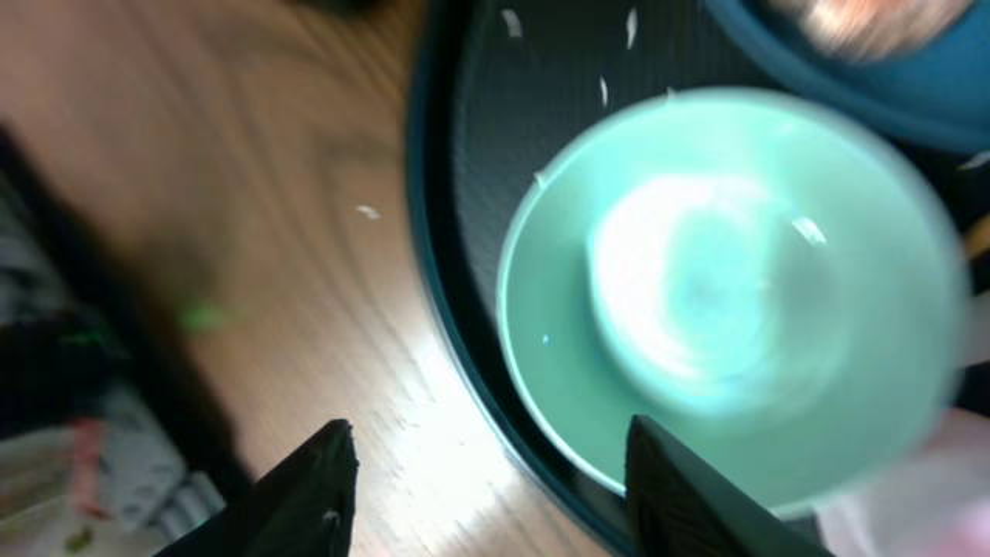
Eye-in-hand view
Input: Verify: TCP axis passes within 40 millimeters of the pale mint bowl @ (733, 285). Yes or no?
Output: no
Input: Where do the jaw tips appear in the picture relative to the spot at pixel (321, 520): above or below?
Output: The jaw tips appear above the spot at pixel (321, 520) in the picture.
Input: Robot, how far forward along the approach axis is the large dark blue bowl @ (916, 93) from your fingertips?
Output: That'd be 0.10 meters.
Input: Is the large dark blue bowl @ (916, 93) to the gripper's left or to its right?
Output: Should be right.
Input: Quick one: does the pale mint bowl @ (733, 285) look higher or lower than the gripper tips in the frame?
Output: The pale mint bowl @ (733, 285) is higher in the frame.
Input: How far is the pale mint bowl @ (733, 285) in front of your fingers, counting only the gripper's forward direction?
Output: Approximately 0.10 meters.
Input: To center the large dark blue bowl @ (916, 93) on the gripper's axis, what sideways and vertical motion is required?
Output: Go 0.14 meters to the right and 0.06 meters up.
